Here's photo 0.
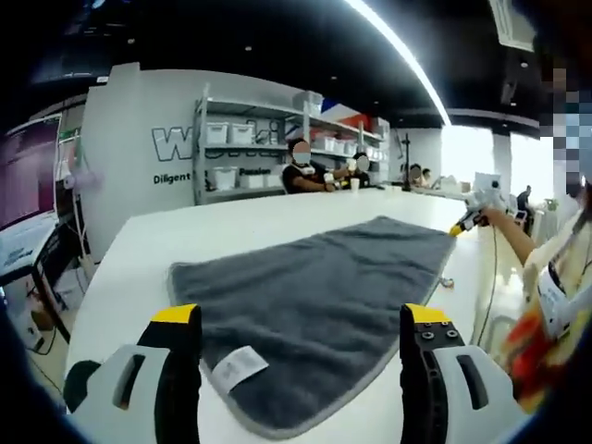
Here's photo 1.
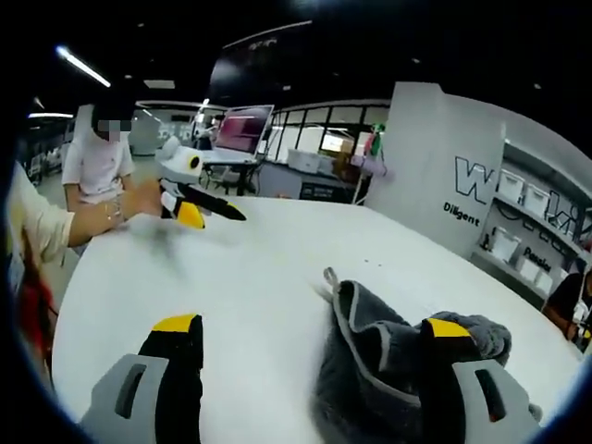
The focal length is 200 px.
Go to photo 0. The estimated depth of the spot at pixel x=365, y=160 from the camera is 260 cm.
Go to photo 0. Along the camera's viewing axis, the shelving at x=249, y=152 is 289 cm out.
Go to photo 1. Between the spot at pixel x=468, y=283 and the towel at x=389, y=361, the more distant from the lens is the spot at pixel x=468, y=283.
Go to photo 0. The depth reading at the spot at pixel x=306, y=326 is 20 cm.
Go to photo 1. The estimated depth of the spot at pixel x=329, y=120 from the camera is 419 cm.
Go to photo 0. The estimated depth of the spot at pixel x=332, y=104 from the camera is 388 cm.
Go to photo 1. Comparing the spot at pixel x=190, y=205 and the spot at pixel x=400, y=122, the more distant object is the spot at pixel x=400, y=122.
